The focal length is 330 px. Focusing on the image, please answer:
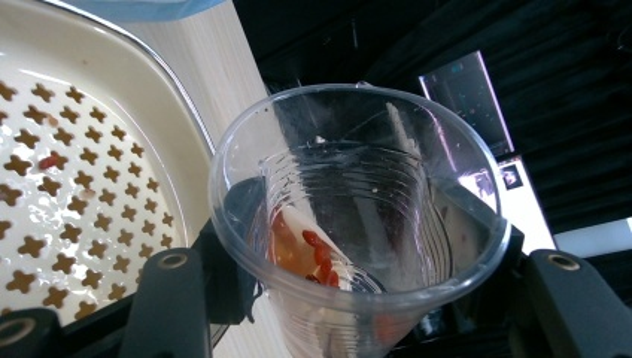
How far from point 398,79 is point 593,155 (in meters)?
1.322

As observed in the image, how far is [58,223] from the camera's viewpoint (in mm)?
117

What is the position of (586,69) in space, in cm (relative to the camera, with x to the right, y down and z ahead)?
(162.5, -65.5, 192.8)

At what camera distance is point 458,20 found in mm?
1902

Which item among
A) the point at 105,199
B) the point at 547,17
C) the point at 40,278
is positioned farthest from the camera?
the point at 547,17

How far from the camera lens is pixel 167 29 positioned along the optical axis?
379 mm

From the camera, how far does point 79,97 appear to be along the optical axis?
5.54 inches

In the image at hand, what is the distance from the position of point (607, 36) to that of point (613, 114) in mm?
451

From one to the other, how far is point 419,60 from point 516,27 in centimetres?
57.0

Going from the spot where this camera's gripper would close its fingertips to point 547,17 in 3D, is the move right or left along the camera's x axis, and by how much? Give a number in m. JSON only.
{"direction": "right", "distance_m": 1.348}

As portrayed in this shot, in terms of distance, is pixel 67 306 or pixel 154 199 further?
pixel 154 199

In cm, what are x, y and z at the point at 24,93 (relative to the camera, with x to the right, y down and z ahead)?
(-11.0, -3.2, 12.1)

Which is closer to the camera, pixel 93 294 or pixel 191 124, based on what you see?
pixel 93 294

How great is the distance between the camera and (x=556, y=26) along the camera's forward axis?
1888 millimetres

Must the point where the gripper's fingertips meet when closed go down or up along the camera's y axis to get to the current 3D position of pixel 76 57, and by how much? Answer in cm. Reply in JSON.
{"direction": "up", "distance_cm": 5.8}

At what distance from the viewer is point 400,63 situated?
2.095 metres

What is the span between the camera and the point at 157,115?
16.2 cm

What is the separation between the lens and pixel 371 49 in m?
2.015

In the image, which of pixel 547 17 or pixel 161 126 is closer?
pixel 161 126

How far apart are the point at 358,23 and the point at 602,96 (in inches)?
61.63

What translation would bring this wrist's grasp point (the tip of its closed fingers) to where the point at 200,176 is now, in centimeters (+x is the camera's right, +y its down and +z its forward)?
(-6.9, -0.8, 5.8)

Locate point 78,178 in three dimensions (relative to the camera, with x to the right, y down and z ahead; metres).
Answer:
(-0.095, 0.000, 0.128)

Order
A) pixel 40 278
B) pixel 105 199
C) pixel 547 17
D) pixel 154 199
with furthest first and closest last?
1. pixel 547 17
2. pixel 154 199
3. pixel 105 199
4. pixel 40 278

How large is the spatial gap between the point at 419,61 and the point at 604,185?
1457mm

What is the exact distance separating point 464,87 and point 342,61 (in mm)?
771

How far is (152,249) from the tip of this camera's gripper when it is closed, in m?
0.094

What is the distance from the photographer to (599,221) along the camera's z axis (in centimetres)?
221.0
